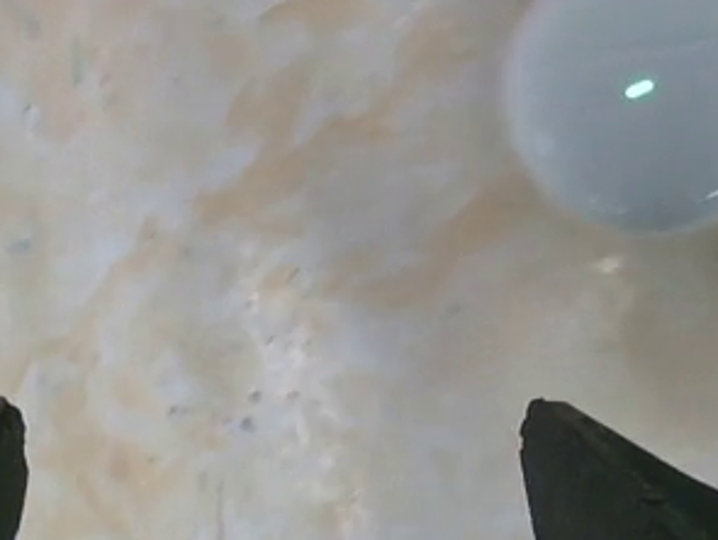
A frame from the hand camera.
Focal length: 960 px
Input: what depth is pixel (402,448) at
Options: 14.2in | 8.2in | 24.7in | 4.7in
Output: 8.2in
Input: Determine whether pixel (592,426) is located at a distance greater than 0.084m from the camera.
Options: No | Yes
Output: Yes
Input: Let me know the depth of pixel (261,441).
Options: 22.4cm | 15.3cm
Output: 22.4cm
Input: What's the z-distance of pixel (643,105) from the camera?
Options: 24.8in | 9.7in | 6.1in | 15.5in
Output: 6.1in
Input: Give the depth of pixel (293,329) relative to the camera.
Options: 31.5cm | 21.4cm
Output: 21.4cm
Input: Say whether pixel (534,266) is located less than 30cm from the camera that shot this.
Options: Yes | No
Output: Yes
